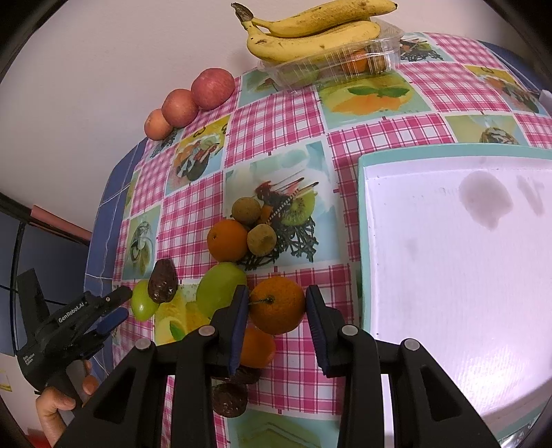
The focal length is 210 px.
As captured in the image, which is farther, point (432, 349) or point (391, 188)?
point (391, 188)

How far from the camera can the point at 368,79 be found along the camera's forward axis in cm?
18.6

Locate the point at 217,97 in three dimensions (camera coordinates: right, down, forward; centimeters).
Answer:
(-9.6, -23.3, 28.7)

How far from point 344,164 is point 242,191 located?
0.350ft

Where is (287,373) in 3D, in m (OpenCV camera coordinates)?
(0.010, 0.110, 0.145)

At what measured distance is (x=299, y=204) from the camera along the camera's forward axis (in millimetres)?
184

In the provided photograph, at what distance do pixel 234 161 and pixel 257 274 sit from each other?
0.135 metres

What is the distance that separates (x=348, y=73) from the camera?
189 mm

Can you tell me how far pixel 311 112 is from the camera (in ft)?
0.664

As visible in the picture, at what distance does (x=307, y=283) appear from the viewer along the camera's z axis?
161 millimetres

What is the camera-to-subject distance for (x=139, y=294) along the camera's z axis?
21.2 centimetres

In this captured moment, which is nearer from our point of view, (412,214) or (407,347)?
(407,347)

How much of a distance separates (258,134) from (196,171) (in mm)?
100

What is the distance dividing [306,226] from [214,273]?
8.5 centimetres

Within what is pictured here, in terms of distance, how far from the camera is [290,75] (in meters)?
0.199

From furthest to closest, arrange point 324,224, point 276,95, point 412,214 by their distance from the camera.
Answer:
point 276,95
point 324,224
point 412,214

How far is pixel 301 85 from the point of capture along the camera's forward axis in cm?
22.0

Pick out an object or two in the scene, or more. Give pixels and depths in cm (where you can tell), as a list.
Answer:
- large green fruit (220, 287): 15.7 cm
- clear box (331, 62)
